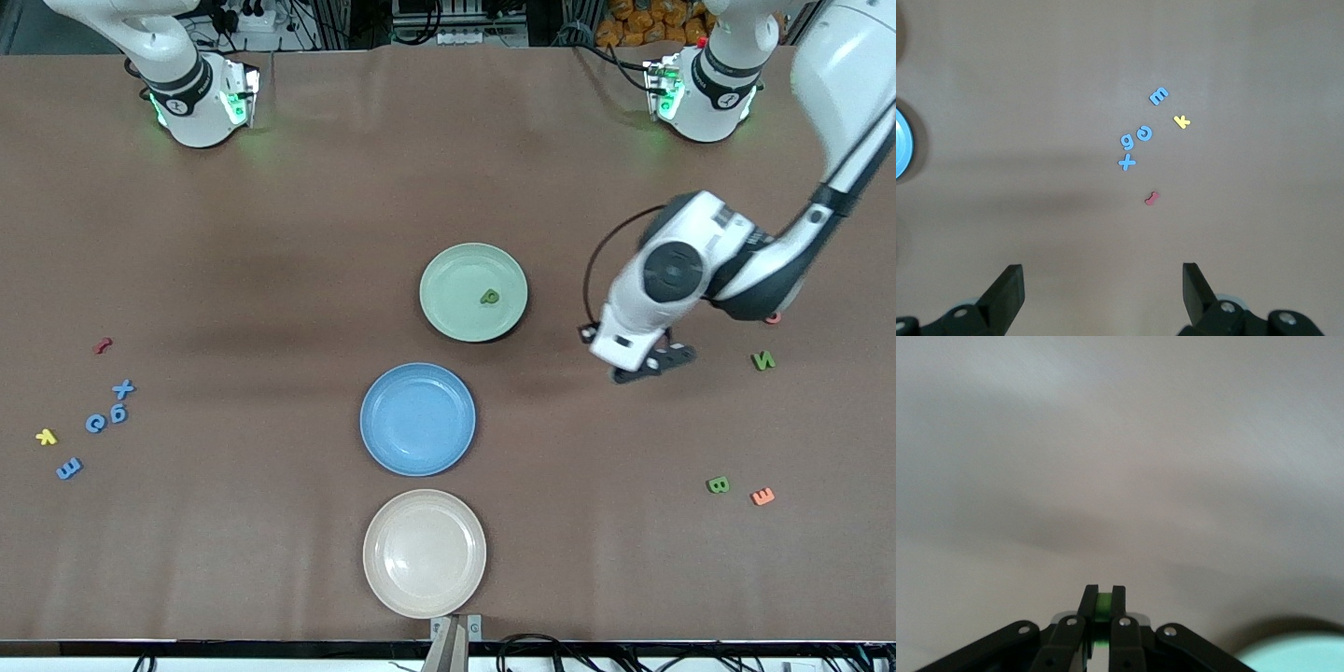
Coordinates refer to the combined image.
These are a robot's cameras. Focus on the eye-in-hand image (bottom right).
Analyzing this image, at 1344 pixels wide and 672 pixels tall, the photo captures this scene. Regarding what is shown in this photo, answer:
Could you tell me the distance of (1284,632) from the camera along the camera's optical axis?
0.257 metres

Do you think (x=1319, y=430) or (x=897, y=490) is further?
(x=897, y=490)

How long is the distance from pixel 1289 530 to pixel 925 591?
1.182 ft

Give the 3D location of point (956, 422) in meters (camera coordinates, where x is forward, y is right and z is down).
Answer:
(0.230, -0.142, -0.073)

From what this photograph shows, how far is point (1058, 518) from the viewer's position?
24.6 cm

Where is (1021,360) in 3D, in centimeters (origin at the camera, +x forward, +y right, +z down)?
(21.1, -7.8, -11.5)

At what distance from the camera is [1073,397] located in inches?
8.49

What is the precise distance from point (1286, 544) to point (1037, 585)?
0.234m

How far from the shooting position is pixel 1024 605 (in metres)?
0.277

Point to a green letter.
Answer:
(1103, 605)

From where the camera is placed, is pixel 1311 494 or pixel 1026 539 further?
pixel 1026 539

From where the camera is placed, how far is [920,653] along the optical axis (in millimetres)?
309

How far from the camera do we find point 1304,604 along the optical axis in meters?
0.246

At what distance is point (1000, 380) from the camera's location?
21.7 centimetres

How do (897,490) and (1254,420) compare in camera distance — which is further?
(897,490)

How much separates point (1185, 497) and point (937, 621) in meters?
0.294

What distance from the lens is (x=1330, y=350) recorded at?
0.624 feet

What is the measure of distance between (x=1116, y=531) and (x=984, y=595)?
0.157 m
